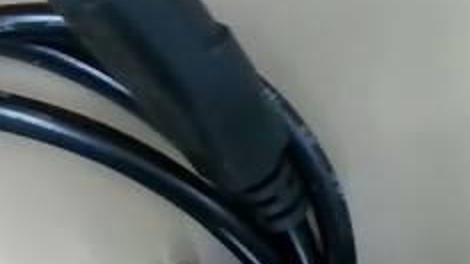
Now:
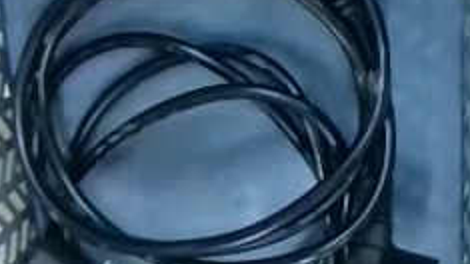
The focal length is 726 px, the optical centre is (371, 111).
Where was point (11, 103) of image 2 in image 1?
out of view
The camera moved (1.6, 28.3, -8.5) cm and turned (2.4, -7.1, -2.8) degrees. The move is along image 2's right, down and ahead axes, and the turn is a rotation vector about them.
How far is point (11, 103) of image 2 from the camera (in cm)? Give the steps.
Same point in image 1: out of view, so can't triangulate
Estimated depth ≈ 29.9 cm
